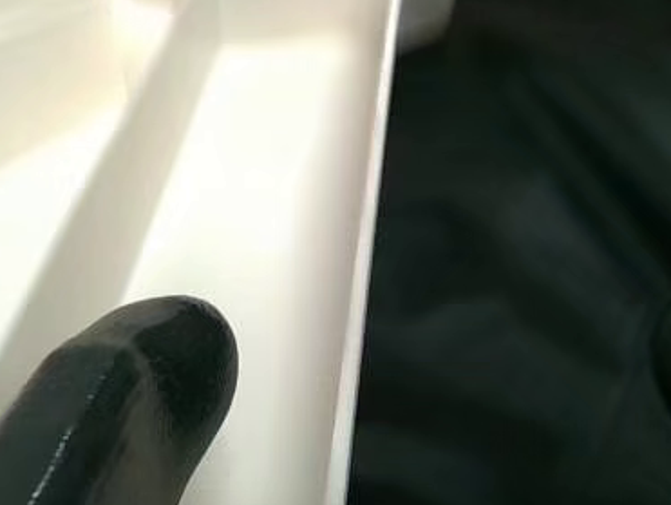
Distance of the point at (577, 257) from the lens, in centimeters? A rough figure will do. 18cm
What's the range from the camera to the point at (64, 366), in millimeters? 73mm
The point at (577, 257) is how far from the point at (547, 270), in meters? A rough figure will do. 0.01m
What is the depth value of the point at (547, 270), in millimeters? 175mm
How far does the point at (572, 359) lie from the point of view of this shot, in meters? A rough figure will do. 0.16m
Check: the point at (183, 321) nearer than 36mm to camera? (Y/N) N
